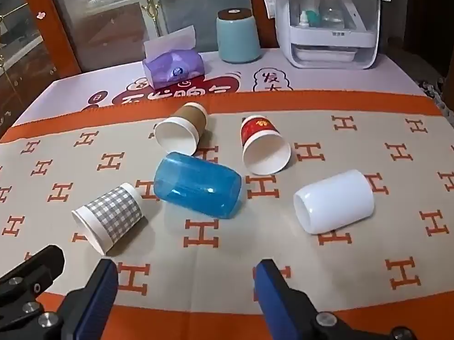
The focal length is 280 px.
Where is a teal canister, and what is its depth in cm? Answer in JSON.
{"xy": [237, 34], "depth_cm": 60.8}
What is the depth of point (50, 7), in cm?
67.7
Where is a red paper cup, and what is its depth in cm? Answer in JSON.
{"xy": [267, 151], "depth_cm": 39.3}
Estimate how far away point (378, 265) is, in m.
0.278
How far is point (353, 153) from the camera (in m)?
0.400
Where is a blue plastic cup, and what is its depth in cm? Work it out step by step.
Position in the image: (191, 182)
Edges: (156, 170), (238, 198)
Span in pixels = sqrt((238 - 156)**2 + (198 - 170)**2) = 87 px
Physical span ~ 11.4 cm
Depth = focal length * physical span / span in pixels = 280 * 11.4 / 87 = 36.7 cm
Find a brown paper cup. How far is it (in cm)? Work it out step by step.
Position in the image: (178, 132)
Edges: (163, 148), (206, 115)
Span in pixels = sqrt((206 - 163)**2 + (148 - 115)**2) = 54 px
Physical span ~ 9.4 cm
Depth = focal length * physical span / span in pixels = 280 * 9.4 / 54 = 48.7 cm
